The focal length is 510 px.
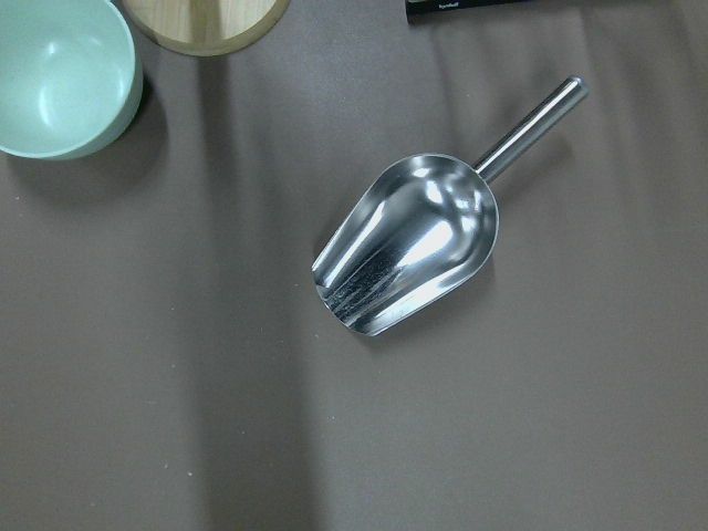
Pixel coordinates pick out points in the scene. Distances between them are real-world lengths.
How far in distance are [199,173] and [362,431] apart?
0.24m

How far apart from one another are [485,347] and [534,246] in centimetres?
8.7

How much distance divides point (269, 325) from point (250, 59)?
217 millimetres

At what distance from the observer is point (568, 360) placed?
38.6cm

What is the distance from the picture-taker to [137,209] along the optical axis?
0.41 m

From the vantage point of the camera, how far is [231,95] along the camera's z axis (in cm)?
41.6

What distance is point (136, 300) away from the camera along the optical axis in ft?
1.33

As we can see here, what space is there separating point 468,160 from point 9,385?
40.4 cm

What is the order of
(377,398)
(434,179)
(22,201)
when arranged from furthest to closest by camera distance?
(22,201)
(377,398)
(434,179)

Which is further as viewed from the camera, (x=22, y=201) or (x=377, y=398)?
(x=22, y=201)

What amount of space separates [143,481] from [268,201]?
0.775ft

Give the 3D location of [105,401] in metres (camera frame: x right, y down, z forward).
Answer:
(-0.195, 0.107, 0.398)

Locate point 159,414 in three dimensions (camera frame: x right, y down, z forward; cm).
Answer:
(-15.1, 11.6, 39.6)

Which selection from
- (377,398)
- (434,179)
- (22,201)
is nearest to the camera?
(434,179)

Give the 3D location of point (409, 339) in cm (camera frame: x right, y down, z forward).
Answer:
(4.2, 5.8, 39.2)

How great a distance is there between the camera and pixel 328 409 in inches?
15.37

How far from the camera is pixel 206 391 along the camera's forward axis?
0.40 metres

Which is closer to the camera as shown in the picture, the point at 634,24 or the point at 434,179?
the point at 434,179

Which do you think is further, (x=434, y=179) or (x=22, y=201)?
(x=22, y=201)

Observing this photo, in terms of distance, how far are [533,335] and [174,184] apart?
306mm

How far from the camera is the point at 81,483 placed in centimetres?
39.3

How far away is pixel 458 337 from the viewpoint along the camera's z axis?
0.39 metres

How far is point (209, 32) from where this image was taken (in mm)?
412
